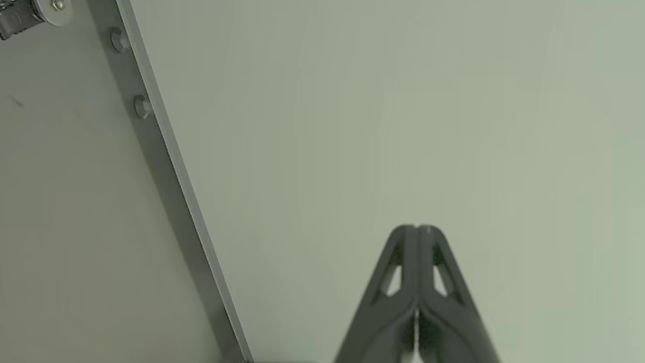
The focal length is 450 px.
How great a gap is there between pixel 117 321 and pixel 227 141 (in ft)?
0.97

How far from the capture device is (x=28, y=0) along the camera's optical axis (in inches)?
19.72

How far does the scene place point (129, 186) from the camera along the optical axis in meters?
0.71

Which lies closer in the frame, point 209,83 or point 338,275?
point 209,83

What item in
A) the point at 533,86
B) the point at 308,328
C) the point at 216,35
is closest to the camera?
the point at 533,86

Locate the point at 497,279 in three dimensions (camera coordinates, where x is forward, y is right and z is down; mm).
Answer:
(667, 278, 156)

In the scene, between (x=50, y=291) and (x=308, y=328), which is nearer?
(x=50, y=291)

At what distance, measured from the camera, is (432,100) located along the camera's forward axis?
0.56 metres

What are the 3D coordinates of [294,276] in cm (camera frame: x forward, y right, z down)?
(76.0, -4.6, 16.1)

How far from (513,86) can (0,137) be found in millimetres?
574

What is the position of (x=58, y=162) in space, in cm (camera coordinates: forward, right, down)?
(59.3, -31.5, -2.1)

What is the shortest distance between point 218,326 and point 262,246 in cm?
27.4

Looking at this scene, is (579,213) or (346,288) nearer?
(579,213)

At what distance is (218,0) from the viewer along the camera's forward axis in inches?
22.22

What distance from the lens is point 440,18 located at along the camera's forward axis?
509mm

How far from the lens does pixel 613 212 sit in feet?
1.82

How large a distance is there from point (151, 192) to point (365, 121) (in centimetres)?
37.4

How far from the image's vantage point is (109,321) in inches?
25.54

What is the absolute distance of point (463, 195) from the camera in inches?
24.17

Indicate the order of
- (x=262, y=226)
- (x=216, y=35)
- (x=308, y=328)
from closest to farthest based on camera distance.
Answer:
(x=216, y=35) → (x=262, y=226) → (x=308, y=328)

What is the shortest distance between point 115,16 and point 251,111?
0.20 metres

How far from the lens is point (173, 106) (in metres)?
0.65

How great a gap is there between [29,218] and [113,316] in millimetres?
183
